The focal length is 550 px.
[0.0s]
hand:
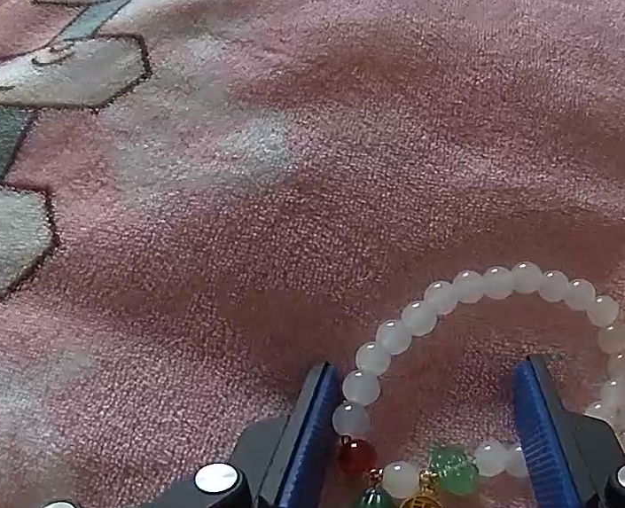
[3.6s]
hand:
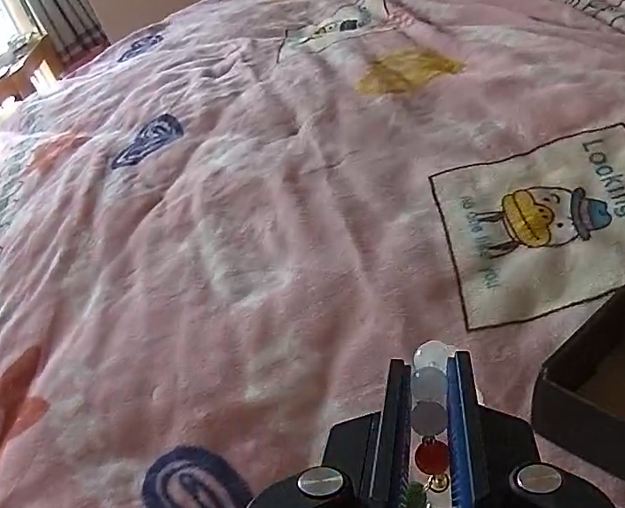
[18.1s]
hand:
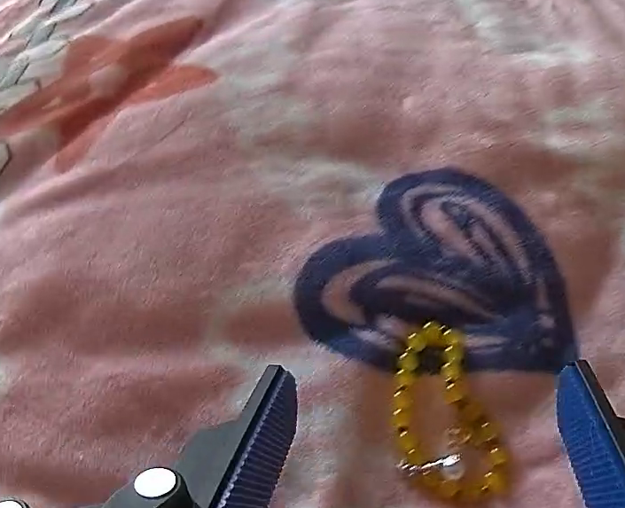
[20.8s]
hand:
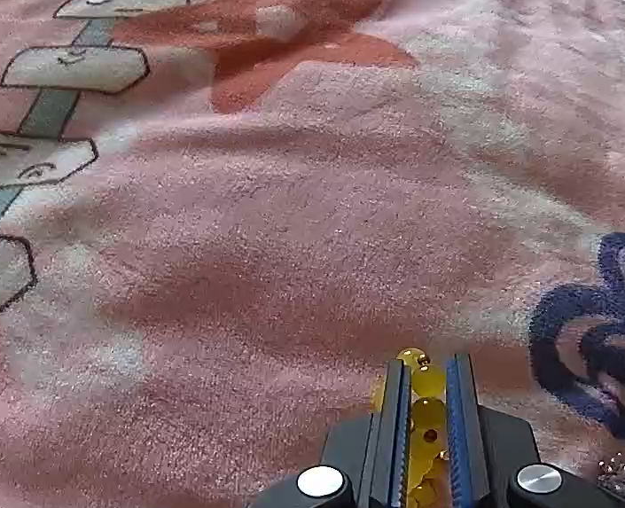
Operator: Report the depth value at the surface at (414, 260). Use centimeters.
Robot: 20.9 centimetres
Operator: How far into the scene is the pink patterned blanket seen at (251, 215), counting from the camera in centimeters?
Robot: 21.1 centimetres
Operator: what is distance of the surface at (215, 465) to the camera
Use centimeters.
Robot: 16.0 centimetres
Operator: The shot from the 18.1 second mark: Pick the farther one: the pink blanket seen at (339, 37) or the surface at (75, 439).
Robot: the pink blanket seen at (339, 37)
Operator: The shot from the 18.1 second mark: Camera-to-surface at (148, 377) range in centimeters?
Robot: 21.9 centimetres
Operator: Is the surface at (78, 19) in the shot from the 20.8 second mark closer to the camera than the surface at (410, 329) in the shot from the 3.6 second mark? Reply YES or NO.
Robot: YES
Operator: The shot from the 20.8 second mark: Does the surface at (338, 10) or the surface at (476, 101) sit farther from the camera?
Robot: the surface at (338, 10)
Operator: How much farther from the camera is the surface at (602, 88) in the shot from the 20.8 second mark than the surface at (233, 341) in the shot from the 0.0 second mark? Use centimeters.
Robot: 19.5 centimetres
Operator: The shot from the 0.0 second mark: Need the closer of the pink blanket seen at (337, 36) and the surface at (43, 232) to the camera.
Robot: the surface at (43, 232)
